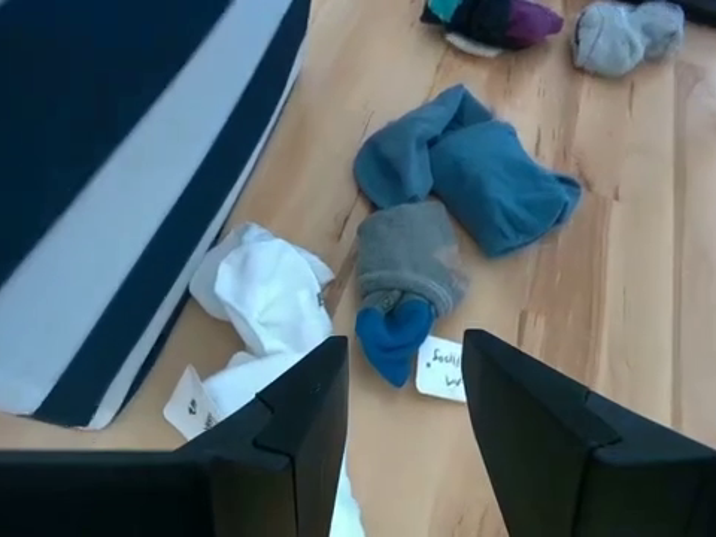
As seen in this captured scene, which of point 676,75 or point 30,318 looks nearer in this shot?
point 30,318

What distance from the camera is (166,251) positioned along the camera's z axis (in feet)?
0.846

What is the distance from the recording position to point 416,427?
30.2 cm

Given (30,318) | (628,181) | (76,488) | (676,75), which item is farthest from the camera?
(676,75)

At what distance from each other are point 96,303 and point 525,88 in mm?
423

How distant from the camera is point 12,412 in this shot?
0.600 feet

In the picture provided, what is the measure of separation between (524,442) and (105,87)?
16.2 cm

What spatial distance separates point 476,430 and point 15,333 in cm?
15.4

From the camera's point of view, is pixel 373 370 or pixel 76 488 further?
pixel 373 370

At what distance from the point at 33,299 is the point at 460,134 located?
30.0 centimetres

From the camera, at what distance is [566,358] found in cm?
32.9

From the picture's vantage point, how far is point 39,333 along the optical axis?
0.174 m

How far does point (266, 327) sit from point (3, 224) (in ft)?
0.561

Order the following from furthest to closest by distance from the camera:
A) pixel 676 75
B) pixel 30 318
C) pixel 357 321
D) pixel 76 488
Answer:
pixel 676 75
pixel 357 321
pixel 30 318
pixel 76 488

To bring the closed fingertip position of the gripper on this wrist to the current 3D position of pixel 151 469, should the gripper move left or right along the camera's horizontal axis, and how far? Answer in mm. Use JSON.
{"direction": "left", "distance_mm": 25}

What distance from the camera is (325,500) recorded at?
0.088m

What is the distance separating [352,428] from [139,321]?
0.458 feet

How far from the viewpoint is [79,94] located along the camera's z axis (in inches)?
5.80

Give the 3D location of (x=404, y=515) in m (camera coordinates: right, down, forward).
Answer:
(0.027, 0.143, 0.277)

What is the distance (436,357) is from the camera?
316mm

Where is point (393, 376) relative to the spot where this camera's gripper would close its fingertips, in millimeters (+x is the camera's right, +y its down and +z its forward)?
(11, 46, 184)

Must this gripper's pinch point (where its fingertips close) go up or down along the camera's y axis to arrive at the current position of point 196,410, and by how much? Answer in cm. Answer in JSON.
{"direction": "down", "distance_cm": 6.6}

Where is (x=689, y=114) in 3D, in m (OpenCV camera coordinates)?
(0.329, -0.153, 0.473)

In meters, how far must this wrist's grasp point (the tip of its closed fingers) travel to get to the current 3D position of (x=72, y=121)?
0.125

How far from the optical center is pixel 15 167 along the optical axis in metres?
0.133

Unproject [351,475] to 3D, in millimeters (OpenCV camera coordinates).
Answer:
(-4, 123, 285)

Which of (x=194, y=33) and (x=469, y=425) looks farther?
(x=469, y=425)
